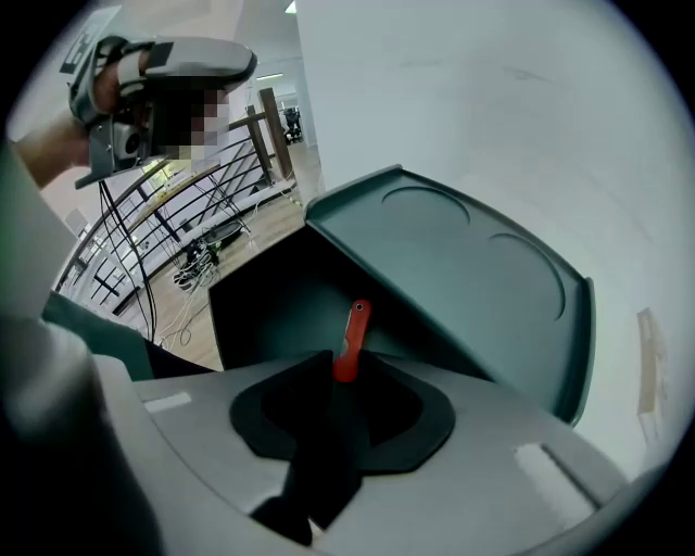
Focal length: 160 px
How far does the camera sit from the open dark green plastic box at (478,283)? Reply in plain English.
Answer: 8.7 cm, roughly.
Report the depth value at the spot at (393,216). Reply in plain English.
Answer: Approximately 13.0 cm.
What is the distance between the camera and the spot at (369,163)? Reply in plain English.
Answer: About 64.6 cm.
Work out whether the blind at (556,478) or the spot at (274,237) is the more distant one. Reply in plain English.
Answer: I can't tell, because I don't see any blind.
